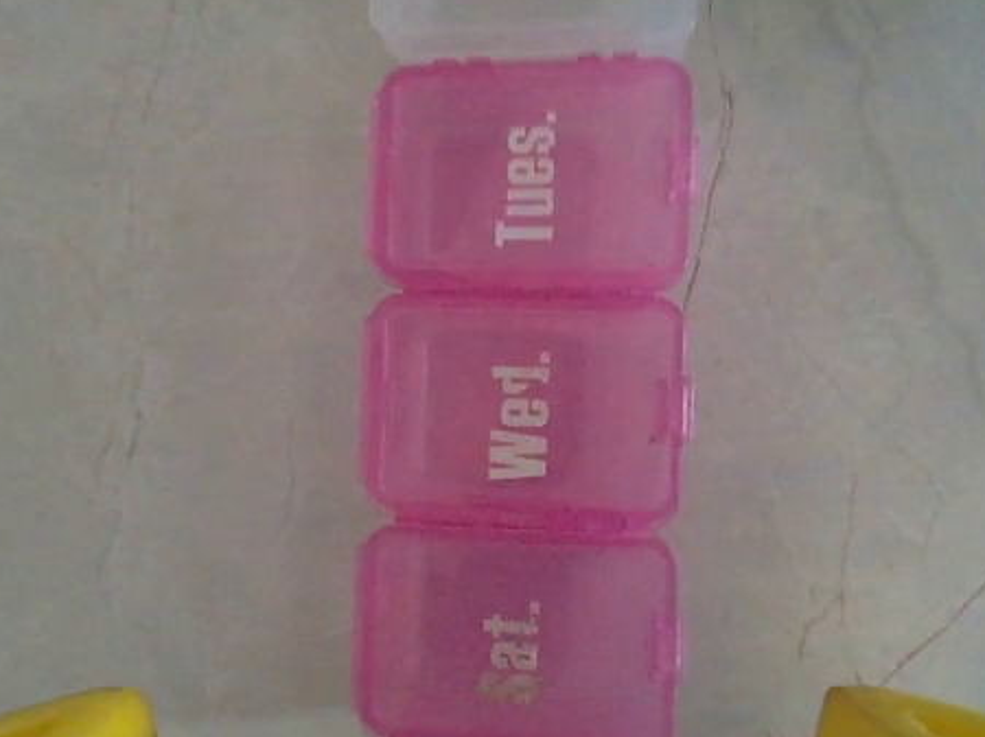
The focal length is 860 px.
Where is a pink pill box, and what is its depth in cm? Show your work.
Location: (530, 176)
Endpoints: (373, 174), (692, 174)
Apparent span = 692 − 373 = 319 px
Physical span ≈ 3.9 cm
Depth = focal length × physical span / apparent span = 860 × 3.9 / 319 = 10.5 cm
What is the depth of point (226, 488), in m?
0.133
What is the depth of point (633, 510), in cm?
10.2
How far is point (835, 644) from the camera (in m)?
0.120
